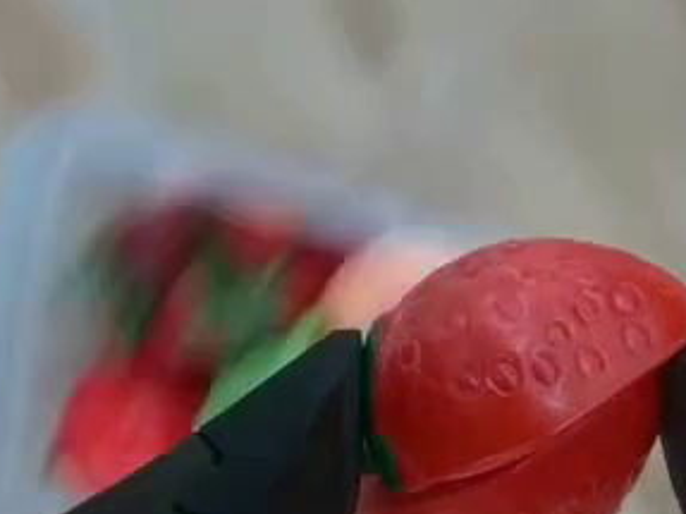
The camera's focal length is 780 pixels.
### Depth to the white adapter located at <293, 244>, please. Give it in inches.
not in view

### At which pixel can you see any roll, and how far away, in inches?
no roll in view

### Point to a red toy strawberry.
<517, 400>

